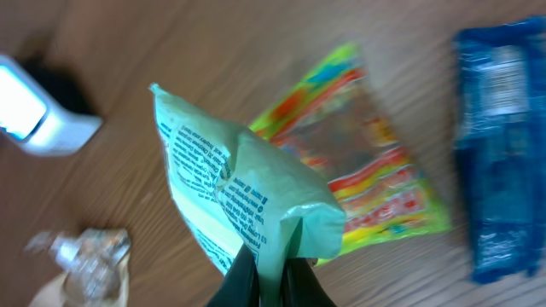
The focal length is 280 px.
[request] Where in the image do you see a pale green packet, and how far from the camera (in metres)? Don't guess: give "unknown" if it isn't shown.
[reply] (230, 188), 0.09m
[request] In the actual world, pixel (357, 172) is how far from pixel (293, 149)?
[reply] 0.07m
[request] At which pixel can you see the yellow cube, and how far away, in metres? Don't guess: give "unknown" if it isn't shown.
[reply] unknown
